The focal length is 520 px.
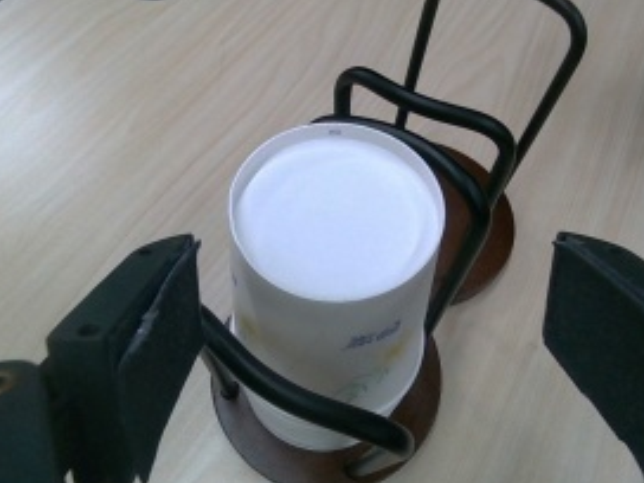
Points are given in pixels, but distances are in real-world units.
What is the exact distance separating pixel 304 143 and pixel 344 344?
59mm

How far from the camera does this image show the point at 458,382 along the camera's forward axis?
0.249 meters

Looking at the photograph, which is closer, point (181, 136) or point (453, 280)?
point (453, 280)

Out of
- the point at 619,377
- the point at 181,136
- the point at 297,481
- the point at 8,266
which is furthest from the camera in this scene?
the point at 181,136

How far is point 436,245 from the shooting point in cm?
13.3

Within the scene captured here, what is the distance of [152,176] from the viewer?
1.013ft

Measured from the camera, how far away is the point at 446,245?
27.6 centimetres

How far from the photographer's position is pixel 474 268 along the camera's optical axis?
26.9 cm

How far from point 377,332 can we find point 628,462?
174 mm

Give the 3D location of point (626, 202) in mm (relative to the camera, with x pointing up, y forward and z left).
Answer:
(24, 308, -184)

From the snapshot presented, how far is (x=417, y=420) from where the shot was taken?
229mm

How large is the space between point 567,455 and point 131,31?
1.262 ft

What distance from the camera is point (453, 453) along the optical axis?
9.15 inches

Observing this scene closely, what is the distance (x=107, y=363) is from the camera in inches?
2.55

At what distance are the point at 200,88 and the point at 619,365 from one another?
0.322 metres

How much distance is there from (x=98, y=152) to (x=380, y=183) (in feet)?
0.772

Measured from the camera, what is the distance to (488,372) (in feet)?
0.826

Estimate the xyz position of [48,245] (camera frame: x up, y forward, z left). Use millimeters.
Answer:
(-2, 283, 150)

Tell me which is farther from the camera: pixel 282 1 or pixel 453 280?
pixel 282 1

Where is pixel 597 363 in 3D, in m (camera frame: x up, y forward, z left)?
(-0.020, 0.084, -0.045)

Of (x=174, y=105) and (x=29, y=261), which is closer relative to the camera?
(x=29, y=261)

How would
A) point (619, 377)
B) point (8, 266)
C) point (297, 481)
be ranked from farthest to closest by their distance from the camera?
point (8, 266) > point (297, 481) > point (619, 377)

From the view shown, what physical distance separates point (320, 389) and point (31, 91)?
12.08 inches
